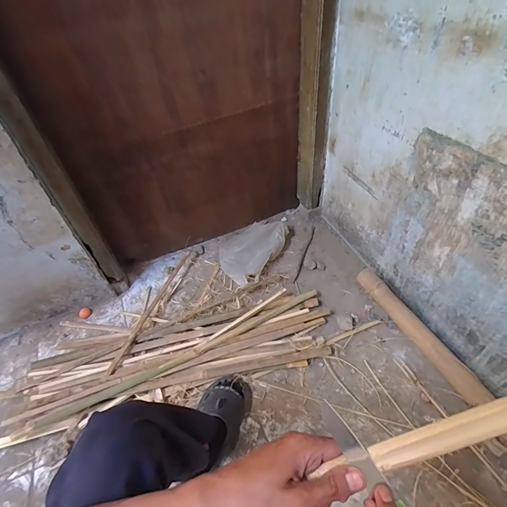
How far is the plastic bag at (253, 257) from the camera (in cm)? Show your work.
Endpoints: (282, 221), (228, 276)
Real size ≈ 31.2 cm
Apparent size = √((282 − 228)² + (276 − 221)²) = 77 px
Focal length ≈ 330 px
Depth = focal length × real size / apparent size = 330 × 31.2 / 77 = 133.7 cm
